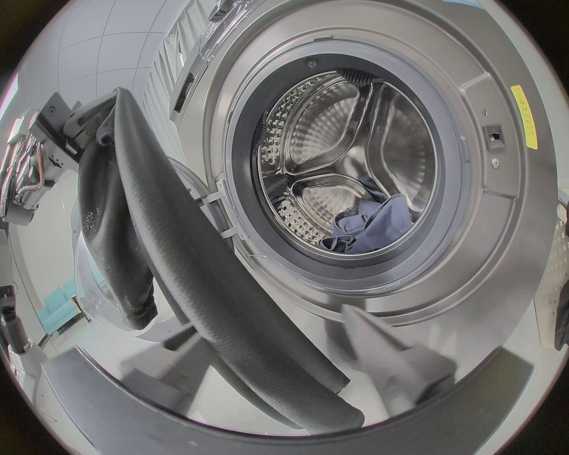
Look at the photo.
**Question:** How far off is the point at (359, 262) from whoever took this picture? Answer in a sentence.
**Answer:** The point at (359, 262) lies at roughly 24.5 cm from the camera.

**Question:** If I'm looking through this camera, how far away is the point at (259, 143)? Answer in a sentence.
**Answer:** The distance from the camera to the point at (259, 143) is 25.9 cm.

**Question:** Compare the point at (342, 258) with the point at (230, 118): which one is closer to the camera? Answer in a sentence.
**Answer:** Looking at the point at (342, 258) and the point at (230, 118), what sits nearer the lens is the point at (230, 118).

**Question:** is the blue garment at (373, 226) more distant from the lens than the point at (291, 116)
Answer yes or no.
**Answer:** no

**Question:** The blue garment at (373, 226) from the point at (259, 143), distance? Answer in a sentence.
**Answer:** Measured point to point, the blue garment at (373, 226) and the point at (259, 143) are 25.8 cm apart.

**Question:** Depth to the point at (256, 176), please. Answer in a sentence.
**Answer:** The camera sees the point at (256, 176) at a depth of 30.5 cm.

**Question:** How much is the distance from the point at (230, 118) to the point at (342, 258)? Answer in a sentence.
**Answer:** The Euclidean distance from the point at (230, 118) to the point at (342, 258) measures 30.0 cm.

